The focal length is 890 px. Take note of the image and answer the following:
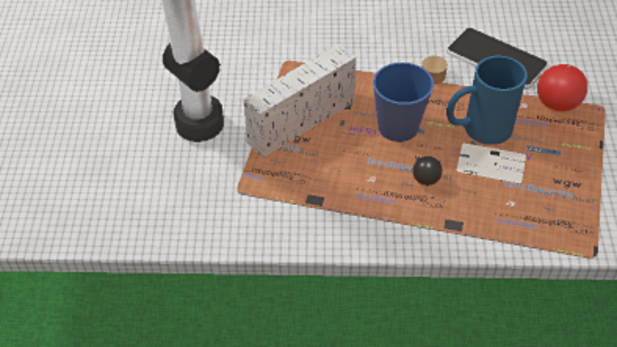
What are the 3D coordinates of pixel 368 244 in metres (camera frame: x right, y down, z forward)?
(0.077, 0.092, 1.163)

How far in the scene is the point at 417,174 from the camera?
1.202m

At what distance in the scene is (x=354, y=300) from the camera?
2.159m

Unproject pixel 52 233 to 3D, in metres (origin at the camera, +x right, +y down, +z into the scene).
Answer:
(-0.345, 0.081, 1.175)

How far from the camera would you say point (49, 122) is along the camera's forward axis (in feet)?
4.294

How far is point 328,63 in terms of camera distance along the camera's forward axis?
125.0 centimetres

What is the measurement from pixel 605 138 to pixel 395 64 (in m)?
0.309

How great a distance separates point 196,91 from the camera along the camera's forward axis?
120.2 cm

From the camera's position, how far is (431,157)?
3.965 feet

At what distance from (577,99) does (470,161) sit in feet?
0.564

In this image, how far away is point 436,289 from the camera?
218.0cm

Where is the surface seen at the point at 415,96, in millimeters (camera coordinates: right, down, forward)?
(149, -109, 1276)

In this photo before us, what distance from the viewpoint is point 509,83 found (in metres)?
1.257

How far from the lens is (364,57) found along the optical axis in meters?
1.393
